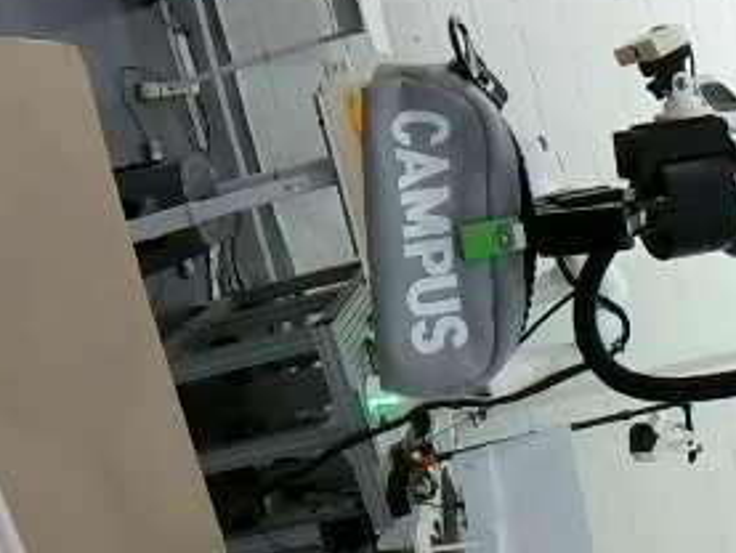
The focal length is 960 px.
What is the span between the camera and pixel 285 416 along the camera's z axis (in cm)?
276.6

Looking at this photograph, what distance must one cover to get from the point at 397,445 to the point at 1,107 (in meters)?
2.05

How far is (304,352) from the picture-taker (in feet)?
8.50

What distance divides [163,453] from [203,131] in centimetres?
296.3

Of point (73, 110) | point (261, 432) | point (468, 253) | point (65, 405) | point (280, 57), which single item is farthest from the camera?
point (280, 57)

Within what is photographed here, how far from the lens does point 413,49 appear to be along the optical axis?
3.81 meters

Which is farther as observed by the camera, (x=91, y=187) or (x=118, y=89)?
(x=118, y=89)

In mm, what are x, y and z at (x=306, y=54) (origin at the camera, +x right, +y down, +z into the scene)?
(-252, -887, 3791)

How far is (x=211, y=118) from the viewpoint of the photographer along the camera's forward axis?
3.88 meters

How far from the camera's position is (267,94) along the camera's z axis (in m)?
3.86

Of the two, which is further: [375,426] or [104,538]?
[375,426]

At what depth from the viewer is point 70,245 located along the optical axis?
0.89 meters

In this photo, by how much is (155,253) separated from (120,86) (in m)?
0.76

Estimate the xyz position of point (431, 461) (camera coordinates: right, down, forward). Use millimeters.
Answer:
(180, 528, 2728)

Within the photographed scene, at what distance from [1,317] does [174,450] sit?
322 mm

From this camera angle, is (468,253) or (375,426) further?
(375,426)

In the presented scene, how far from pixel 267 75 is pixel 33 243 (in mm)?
3146

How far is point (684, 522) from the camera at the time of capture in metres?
3.90

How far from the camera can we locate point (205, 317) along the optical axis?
2951mm

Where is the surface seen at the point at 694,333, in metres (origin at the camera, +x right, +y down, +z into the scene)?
(1.329, 0.217, 3.778)

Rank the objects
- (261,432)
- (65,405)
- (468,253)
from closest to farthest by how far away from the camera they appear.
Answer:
(468,253), (65,405), (261,432)

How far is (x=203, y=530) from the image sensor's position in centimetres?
102.1

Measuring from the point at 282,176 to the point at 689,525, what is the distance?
2.54 meters
